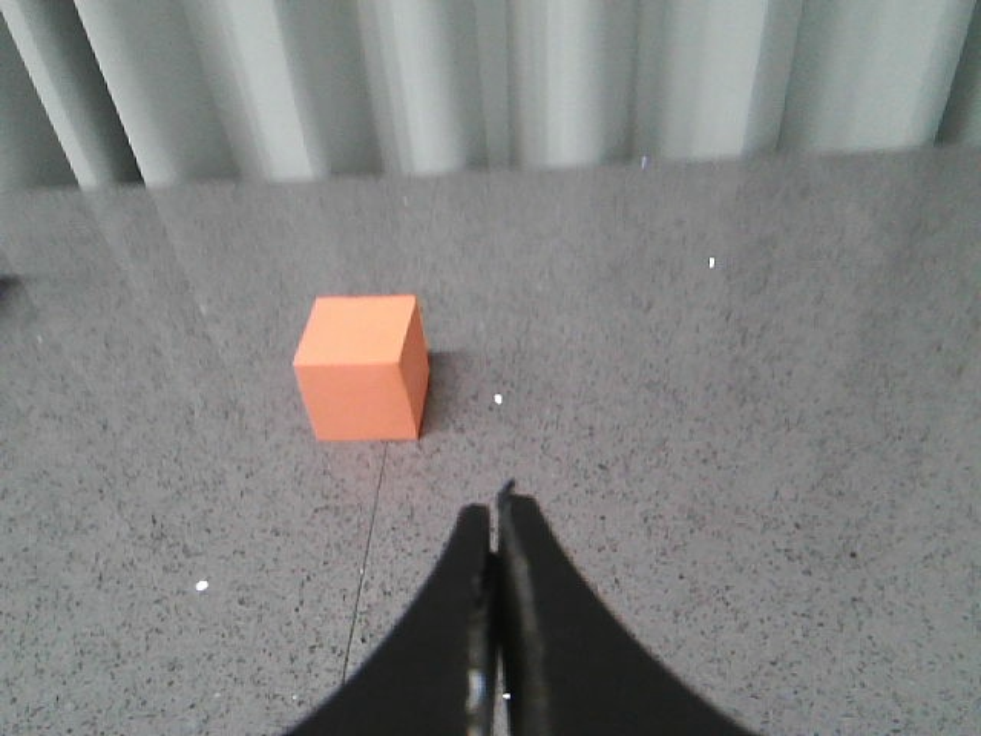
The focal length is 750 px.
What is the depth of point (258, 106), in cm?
67.0
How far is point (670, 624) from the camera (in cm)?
34.5
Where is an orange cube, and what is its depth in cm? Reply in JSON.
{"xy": [364, 368], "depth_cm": 40.5}
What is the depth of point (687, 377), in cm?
46.5
